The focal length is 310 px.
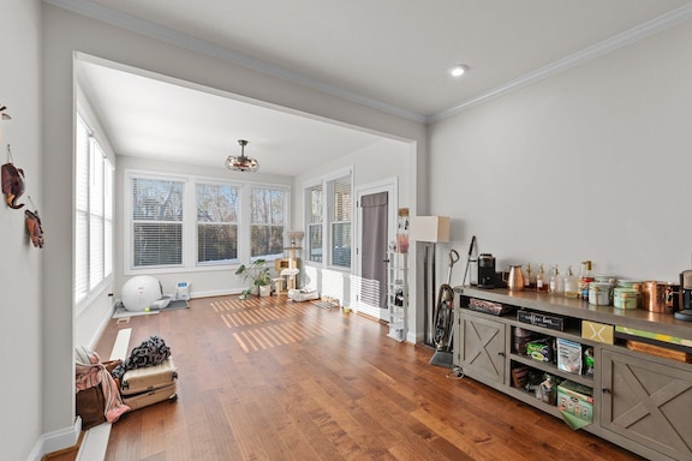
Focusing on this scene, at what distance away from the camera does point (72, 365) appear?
80.9 inches

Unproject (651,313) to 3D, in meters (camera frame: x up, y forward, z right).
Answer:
(-0.54, 1.91, 1.97)

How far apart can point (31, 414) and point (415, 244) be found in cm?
347

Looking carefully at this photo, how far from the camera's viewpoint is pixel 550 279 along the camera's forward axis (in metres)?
2.68

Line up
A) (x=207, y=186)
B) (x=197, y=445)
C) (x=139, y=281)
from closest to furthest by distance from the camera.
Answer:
(x=197, y=445) → (x=139, y=281) → (x=207, y=186)

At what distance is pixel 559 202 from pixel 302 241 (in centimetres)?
562

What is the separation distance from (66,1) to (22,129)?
0.93m

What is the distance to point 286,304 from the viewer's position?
6.02m

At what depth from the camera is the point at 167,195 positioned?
6437mm

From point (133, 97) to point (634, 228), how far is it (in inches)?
189

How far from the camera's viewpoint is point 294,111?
295 cm

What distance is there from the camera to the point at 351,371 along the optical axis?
303cm

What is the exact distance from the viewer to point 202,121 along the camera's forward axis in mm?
4110

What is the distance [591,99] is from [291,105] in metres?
2.53

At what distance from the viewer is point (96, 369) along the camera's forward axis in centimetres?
236

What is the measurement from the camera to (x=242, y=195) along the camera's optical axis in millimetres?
7140

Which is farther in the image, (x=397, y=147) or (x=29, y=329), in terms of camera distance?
(x=397, y=147)

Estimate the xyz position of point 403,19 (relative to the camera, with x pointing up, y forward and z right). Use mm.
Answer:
(1454, 2175, 399)

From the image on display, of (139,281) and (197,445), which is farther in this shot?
(139,281)

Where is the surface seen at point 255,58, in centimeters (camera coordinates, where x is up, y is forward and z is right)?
(145, 269, -76)

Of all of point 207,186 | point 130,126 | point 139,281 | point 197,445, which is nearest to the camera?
point 197,445

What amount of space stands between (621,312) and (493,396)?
1.19 metres

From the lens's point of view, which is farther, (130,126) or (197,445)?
(130,126)
